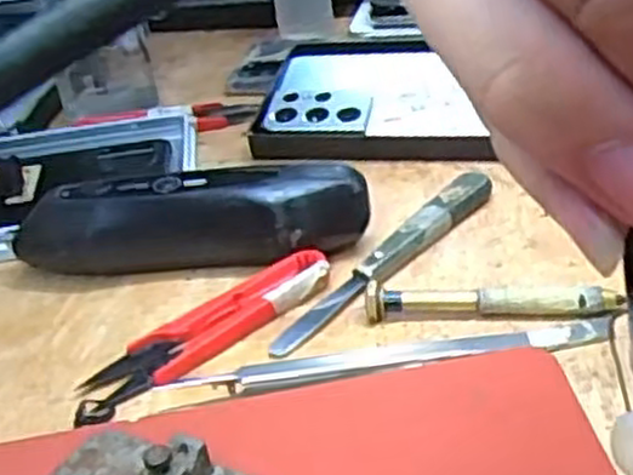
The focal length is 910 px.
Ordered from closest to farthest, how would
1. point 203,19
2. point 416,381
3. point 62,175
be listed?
point 416,381 < point 62,175 < point 203,19

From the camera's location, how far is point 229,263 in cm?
38.0

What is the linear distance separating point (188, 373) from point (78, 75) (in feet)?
0.930

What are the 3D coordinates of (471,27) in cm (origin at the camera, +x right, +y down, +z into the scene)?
(1.8, -2.4, 10.3)

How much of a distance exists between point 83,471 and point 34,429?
0.045 metres

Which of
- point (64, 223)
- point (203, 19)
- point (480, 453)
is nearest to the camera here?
point (480, 453)

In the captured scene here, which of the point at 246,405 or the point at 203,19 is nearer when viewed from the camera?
the point at 246,405

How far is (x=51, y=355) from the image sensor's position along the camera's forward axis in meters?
0.349

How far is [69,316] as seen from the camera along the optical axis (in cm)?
36.7

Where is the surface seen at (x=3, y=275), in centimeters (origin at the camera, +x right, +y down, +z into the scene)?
(-13.5, 1.6, 39.7)

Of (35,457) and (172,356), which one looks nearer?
(35,457)

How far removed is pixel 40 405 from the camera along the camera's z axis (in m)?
0.325

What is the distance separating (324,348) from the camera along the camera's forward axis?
0.331 meters

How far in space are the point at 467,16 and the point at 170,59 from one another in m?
0.523

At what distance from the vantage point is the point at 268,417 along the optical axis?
295 mm

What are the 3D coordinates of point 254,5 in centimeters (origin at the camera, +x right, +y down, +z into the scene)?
(-4.3, -16.1, 62.9)

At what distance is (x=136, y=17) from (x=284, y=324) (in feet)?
1.239

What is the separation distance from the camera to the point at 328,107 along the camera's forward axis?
460 millimetres

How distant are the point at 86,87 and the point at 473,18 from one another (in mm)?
471

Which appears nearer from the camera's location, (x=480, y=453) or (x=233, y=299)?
(x=480, y=453)

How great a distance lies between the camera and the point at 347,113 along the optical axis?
0.454m

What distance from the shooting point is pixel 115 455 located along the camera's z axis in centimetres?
28.3

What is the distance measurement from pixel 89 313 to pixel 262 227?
7.8 centimetres
